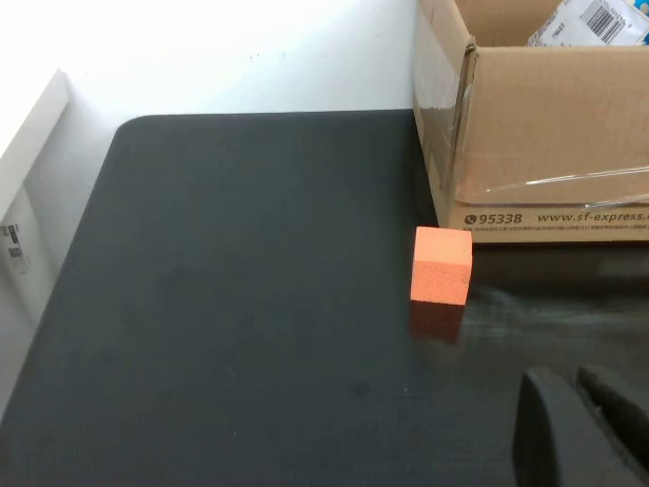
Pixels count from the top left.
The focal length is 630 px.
3D dist point (156, 41) to point (123, 108):
3.0 inches
lens-to-point (123, 108) distance:
24.0 inches
lens-to-point (378, 51) distance:
23.0 inches
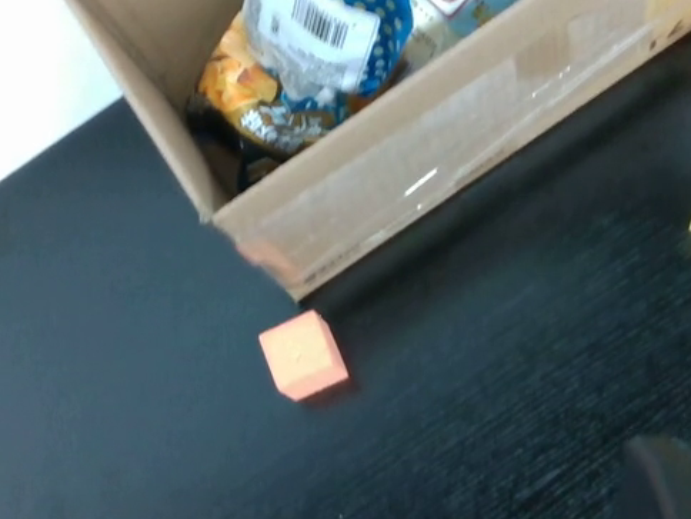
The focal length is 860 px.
3D dist point (343, 452) to point (643, 147):
10.0 inches
lens-to-point (394, 296) distance:
20.5 inches
lens-to-point (343, 452) distance:
19.5 inches
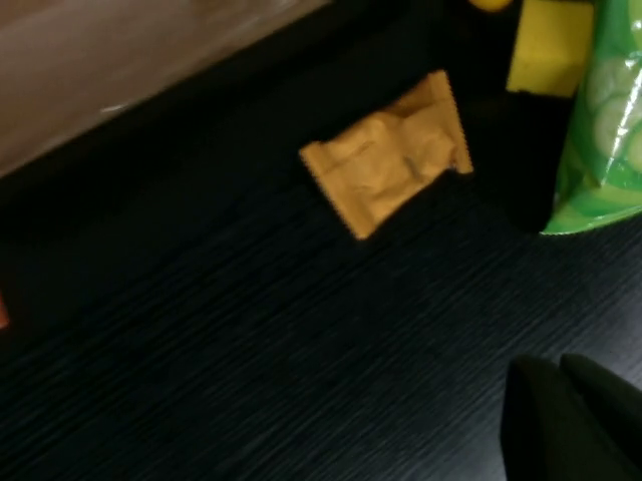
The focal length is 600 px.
3D dist point (104, 383) to point (47, 68):
5.6 inches
lens-to-point (47, 68) distance:
8.3 inches
lens-to-point (348, 263) distance:
12.2 inches
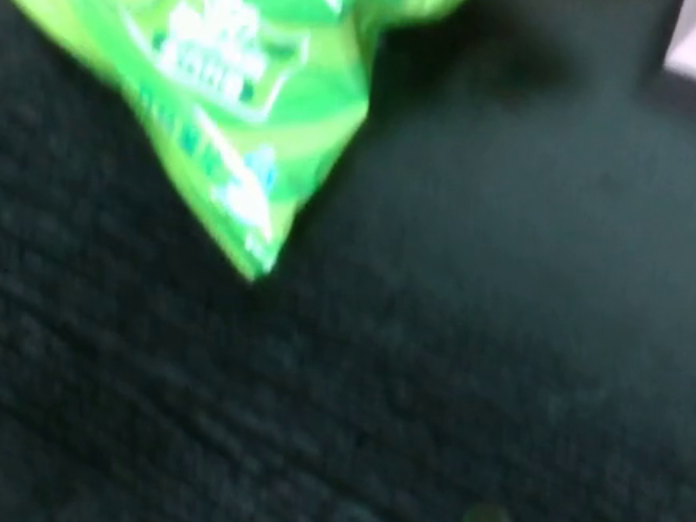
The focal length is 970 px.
3D dist point (632, 221) to point (460, 285):
2.5 inches
lens-to-point (460, 285) distance:
12.5 inches
lens-to-point (458, 265) distance:
12.5 inches
